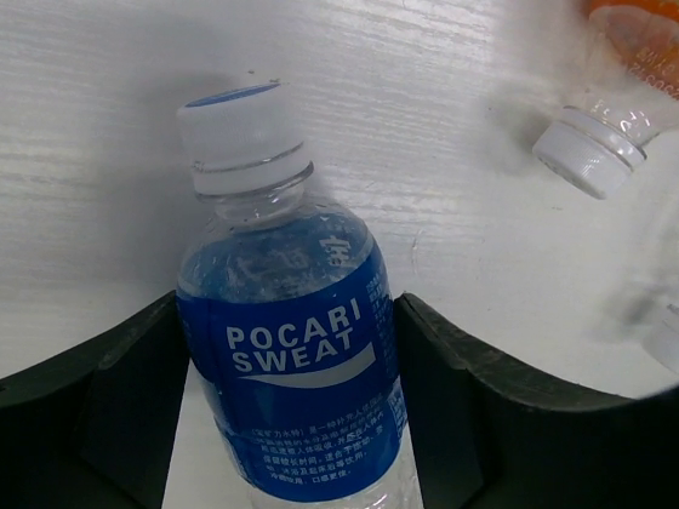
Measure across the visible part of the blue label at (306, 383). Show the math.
Actual span ≈ 5.2 cm
Endpoints: (212, 406), (396, 363)
Apparent span = √((396 - 212)² + (406 - 363)²) = 189 px
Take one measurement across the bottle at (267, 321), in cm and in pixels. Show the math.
Actual span ≈ 5.4 cm
Endpoints: (187, 339), (388, 295)
Apparent span = √((388 - 187)² + (339 - 295)²) = 206 px
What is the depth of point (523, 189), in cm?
18.6
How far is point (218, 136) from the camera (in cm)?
11.0
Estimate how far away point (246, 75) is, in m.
0.143
